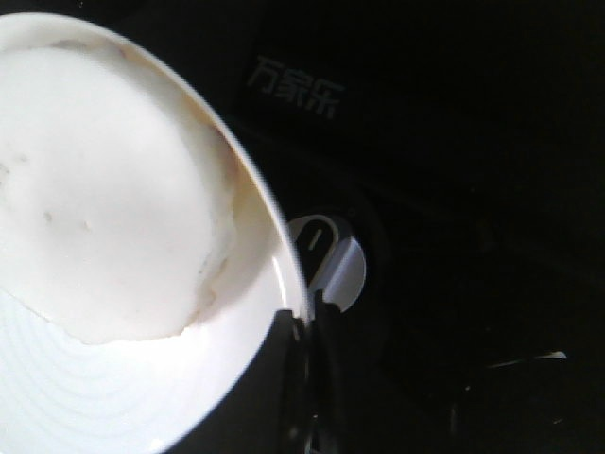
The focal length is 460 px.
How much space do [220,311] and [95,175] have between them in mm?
54

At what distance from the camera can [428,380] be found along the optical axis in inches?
7.38

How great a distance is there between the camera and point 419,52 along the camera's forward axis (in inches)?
7.58

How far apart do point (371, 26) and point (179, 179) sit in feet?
0.40

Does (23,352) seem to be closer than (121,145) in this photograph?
No

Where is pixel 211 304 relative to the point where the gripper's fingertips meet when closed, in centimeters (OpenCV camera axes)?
(-3.0, -0.5, 2.5)

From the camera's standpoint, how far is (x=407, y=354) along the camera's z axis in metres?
0.19

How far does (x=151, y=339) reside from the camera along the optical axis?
143mm

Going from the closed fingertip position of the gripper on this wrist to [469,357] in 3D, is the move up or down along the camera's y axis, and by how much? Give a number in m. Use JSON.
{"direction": "down", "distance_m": 0.023}

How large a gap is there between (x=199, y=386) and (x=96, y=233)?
5.7cm

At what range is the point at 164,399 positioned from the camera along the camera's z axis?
15.0 cm

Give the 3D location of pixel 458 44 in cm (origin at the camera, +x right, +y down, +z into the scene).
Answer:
(6.4, -6.9, 18.9)

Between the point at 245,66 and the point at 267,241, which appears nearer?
the point at 267,241

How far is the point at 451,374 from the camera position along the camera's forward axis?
0.607ft

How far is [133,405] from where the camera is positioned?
154 mm

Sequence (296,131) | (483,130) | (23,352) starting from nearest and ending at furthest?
(23,352), (483,130), (296,131)

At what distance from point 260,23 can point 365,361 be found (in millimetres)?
177

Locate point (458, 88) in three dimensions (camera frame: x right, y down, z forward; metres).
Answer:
(0.064, -0.051, 0.188)

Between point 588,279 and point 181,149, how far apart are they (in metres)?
0.15

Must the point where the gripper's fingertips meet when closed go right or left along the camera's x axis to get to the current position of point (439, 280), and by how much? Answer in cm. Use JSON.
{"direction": "right", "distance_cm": 5.3}

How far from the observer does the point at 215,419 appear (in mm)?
70

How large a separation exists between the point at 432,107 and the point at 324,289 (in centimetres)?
8.6

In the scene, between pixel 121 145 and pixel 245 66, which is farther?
pixel 245 66

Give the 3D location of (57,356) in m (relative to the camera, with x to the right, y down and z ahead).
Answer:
(-0.084, 0.048, 0.162)

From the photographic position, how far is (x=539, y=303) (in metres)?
0.18

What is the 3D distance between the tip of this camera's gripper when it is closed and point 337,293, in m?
0.07

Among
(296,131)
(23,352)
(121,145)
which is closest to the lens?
(121,145)
